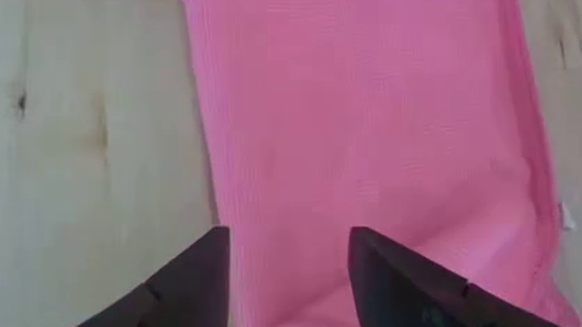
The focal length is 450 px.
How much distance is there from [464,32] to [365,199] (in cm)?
9.1

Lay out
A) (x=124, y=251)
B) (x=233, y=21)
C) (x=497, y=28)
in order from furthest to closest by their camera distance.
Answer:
(x=497, y=28)
(x=233, y=21)
(x=124, y=251)

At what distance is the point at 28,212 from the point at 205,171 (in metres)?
0.07

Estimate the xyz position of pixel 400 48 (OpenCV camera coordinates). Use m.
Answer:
(0.048, -0.052, 0.207)

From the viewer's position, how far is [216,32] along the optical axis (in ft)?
0.63

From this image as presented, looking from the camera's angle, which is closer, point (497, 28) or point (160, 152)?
point (160, 152)

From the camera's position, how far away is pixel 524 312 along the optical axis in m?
0.07

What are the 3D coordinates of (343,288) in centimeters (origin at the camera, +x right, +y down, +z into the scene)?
(2.1, 5.2, 18.9)

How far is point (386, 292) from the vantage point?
8.5 centimetres

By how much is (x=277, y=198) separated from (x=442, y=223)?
0.235 feet

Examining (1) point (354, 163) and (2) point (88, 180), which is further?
(1) point (354, 163)

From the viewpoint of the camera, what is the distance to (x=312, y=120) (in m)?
0.20

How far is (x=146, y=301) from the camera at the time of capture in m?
0.07

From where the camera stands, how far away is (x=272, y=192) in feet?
0.62

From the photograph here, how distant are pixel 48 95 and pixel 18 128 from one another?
0.02m

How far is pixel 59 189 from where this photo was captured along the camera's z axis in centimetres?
17.2

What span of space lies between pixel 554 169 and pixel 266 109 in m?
0.13

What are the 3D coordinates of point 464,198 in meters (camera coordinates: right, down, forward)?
(0.074, 0.015, 0.203)

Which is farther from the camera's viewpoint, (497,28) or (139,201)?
(497,28)

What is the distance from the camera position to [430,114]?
0.21 meters

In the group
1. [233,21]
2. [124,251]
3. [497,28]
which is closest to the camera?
[124,251]

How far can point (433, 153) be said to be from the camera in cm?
20.3

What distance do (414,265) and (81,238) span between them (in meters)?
0.14
